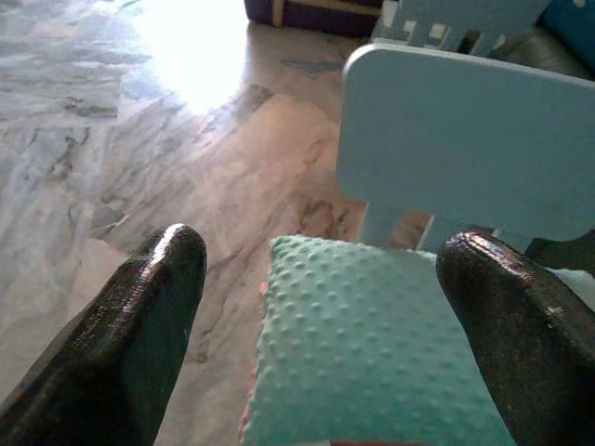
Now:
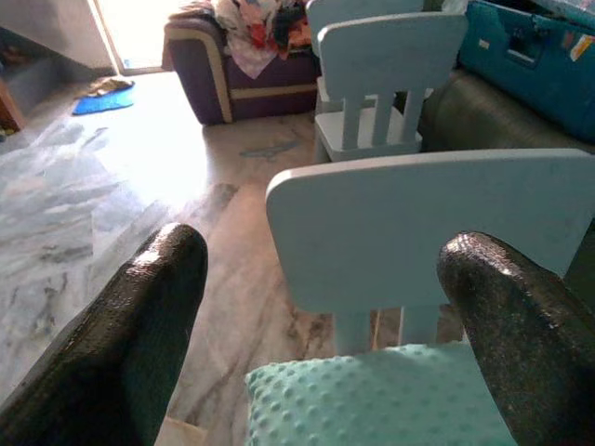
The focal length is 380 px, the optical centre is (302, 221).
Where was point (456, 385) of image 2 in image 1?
hidden
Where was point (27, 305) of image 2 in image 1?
[47, 147]
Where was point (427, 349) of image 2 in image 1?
hidden
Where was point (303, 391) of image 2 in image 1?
[328, 260]
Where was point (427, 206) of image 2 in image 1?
[499, 118]
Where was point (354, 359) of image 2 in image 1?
[378, 249]
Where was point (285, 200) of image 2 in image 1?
[369, 71]
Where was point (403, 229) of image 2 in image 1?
[468, 135]
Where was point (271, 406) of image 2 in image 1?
[296, 265]
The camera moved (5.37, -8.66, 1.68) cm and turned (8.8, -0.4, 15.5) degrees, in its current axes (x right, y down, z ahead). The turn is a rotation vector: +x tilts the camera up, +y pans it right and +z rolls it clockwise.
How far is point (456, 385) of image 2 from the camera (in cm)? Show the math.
Match in image 1: hidden, so can't triangulate
Depth ~ 40.6 cm
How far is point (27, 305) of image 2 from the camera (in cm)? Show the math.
Match in image 1: (47, 147)
Lens distortion: small
With the camera's turn undone = (47, 147) rotated by (-8.8, 0.4, -15.5) degrees = (49, 275)
Shift in y = 275 - 305 = -30 px
Pixels from centre = 275 - 221 = 54 px
Depth = (focal length * move down - pixels from centre * move ahead) / shift = (380 * (-8.66) - 54 * 1.68) / (-30) = (-3290.8 - 90.72) / (-30) = -3381.52 / (-30) = 112.7 cm
